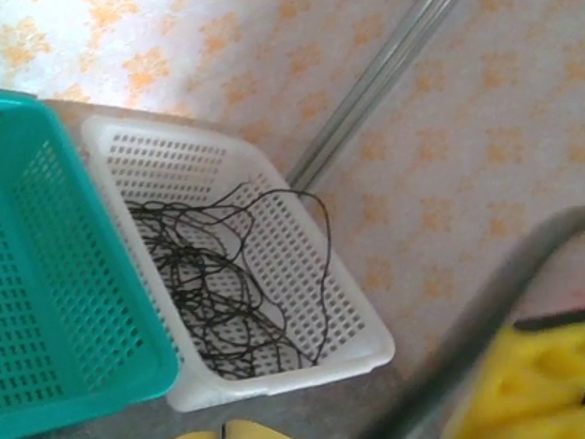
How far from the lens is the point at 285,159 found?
911 millimetres

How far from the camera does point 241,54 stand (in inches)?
27.49

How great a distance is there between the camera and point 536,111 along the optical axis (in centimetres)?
72.5

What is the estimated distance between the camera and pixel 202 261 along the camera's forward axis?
67.7 cm

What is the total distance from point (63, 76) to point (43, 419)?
378 mm

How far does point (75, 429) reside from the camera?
44.9cm

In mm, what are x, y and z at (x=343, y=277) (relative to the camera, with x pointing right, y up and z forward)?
(56, -66, 659)

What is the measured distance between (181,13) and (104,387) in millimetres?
389

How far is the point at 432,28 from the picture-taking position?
80.0 cm

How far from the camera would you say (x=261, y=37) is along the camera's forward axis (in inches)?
27.32

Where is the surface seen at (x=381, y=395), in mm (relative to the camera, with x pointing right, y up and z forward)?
(108, -218, 715)

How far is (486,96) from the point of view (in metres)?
0.762

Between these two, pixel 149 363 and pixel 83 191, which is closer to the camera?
pixel 149 363

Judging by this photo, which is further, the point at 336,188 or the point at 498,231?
the point at 336,188

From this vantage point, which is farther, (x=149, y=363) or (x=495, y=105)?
(x=495, y=105)

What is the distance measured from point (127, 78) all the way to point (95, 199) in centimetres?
18.3

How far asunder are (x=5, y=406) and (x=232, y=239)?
0.368m

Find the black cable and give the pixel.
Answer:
(450, 355)
